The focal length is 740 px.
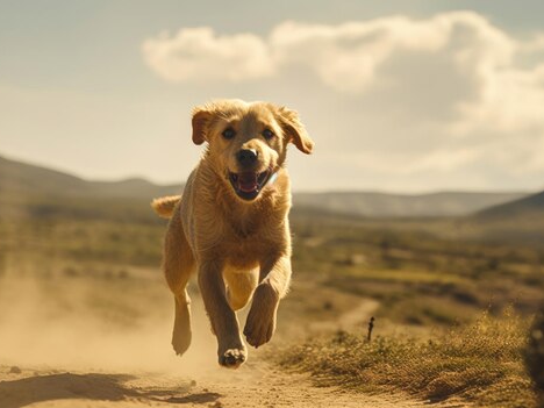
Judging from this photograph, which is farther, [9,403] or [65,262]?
[65,262]

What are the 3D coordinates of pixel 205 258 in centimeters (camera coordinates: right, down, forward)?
(-74, 60, 809)

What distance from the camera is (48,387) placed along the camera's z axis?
21.0 feet

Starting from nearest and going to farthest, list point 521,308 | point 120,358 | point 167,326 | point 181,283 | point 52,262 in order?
point 181,283 → point 120,358 → point 167,326 → point 521,308 → point 52,262

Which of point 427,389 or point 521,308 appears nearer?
point 427,389

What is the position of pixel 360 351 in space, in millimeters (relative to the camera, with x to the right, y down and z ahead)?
(1220, 2027, 10144)

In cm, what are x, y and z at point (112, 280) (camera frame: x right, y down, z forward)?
(-784, 376, 3594)

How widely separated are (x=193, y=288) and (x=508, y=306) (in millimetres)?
28197

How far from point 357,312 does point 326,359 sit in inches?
945

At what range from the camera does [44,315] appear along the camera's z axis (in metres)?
21.0

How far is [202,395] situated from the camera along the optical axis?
25.6ft

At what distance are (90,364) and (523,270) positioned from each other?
64478 mm

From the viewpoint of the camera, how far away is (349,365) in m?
9.40

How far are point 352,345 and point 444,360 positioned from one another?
106 inches

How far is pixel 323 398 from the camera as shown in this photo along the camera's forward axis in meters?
7.91

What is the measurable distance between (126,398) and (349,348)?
474 cm

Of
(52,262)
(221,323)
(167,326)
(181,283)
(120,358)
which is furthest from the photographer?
(52,262)

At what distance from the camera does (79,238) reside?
7627 cm

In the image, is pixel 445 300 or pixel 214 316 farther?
pixel 445 300

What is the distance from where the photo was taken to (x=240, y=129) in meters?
7.94

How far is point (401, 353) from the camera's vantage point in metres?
9.46

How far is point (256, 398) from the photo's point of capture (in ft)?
25.7

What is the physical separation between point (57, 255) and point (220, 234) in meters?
46.8
